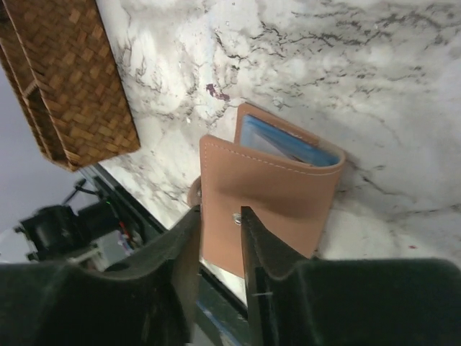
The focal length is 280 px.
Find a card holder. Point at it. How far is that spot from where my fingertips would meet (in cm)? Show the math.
Where the fingertips would meet: pixel (221, 212), depth: about 14.9 cm
Card holder: pixel (289, 192), depth: about 14.7 cm
Ahead = object depth - fingertip depth = 14.7 - 14.9 = -0.2 cm
Right of the fingertips: about 3.5 cm
Down from the fingertips: about -1.0 cm
Distance = sqrt(ahead^2 + right^2 + down^2) = sqrt((-0.2)^2 + 3.5^2 + (-1.0)^2) = 3.6 cm
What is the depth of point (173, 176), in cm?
30.5
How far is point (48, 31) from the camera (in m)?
0.266
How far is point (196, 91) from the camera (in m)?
0.218
